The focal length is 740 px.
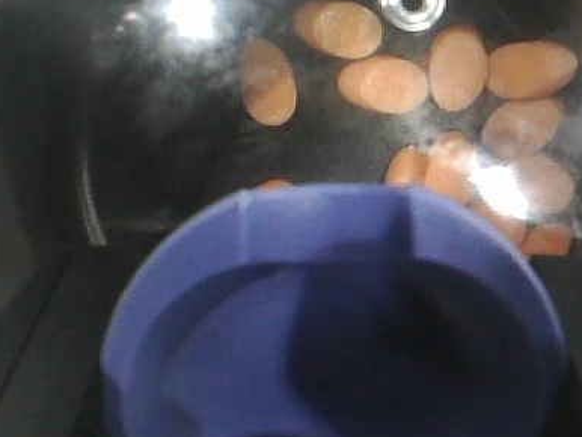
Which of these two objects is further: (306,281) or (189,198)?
(189,198)

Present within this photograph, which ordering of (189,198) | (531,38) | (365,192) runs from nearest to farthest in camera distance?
(365,192), (531,38), (189,198)

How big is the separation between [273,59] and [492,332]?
5.63 inches

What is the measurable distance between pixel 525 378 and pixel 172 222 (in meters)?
0.157

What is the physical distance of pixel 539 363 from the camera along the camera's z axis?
8.6 cm

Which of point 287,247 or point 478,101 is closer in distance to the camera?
point 287,247

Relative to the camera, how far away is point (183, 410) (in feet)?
0.308

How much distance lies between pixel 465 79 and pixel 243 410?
0.144 meters

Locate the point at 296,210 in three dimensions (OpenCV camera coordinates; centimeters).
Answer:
(0.1, -0.1, 8.3)

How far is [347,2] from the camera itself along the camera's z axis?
208 millimetres

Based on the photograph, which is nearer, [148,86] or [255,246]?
[255,246]

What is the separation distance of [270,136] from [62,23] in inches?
2.75

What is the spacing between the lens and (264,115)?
0.723 ft

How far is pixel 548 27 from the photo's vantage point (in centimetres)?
20.3

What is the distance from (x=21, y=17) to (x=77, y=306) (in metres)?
0.079

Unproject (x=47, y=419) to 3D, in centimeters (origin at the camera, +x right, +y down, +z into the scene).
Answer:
(-2.6, 2.1, 8.3)

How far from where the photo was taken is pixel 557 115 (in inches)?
8.31

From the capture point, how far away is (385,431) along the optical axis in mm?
95

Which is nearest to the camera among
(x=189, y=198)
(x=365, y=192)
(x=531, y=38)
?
(x=365, y=192)

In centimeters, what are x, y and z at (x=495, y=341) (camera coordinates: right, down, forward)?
(2.4, 1.4, 8.8)

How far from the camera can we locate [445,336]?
0.091m

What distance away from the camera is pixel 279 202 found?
0.083 m
